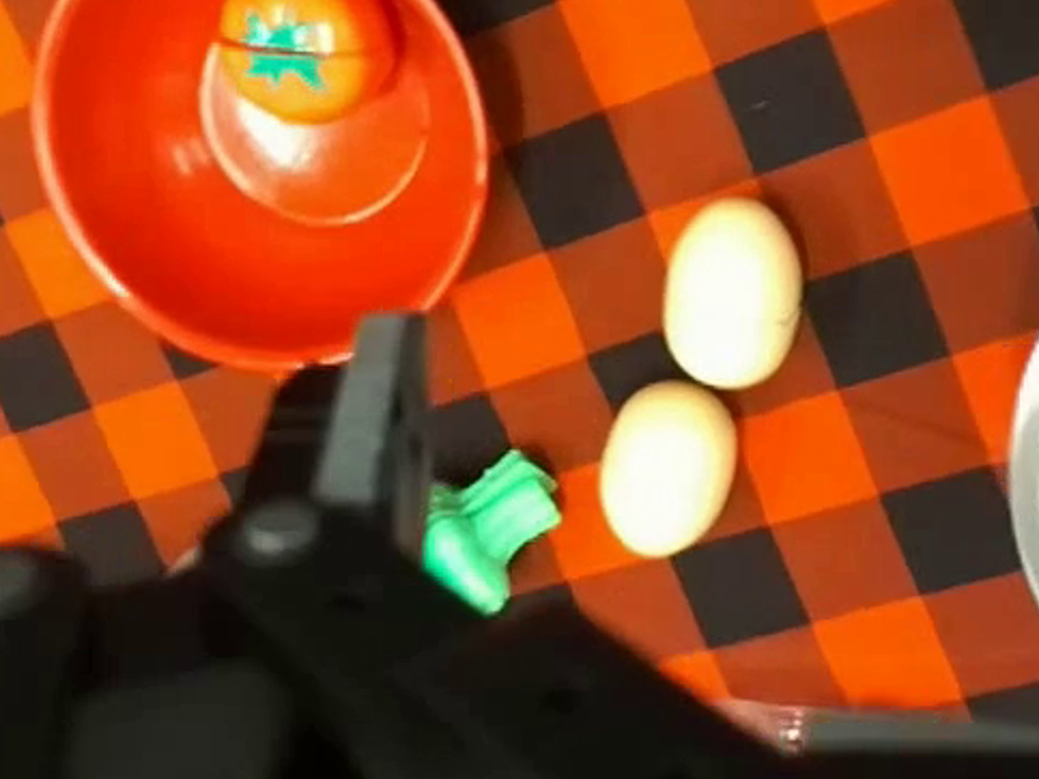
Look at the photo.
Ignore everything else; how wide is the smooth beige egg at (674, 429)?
4.4 centimetres
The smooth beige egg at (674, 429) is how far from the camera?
53.4 centimetres
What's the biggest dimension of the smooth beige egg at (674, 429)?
6.3 centimetres
